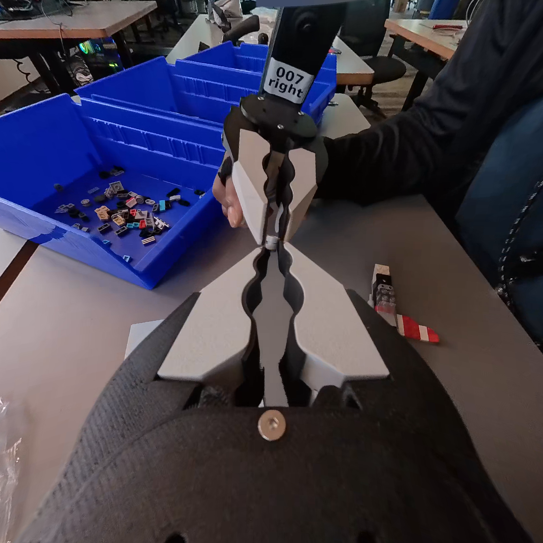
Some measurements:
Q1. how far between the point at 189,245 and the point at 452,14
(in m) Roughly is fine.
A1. About 4.67 metres apart.

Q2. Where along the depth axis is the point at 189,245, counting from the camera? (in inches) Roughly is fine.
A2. Roughly 11 inches from the viewpoint.

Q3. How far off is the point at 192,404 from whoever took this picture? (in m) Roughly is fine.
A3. Approximately 0.06 metres.

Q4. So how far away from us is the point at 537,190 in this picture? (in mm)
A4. I'd say 207 millimetres.

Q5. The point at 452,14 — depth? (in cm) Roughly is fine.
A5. I'd say 282 centimetres.

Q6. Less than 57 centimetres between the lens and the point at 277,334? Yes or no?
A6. yes

